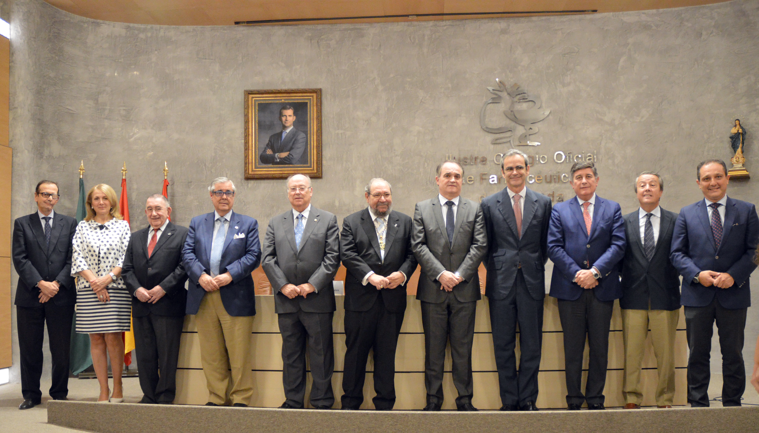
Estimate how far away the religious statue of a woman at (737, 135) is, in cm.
579.7
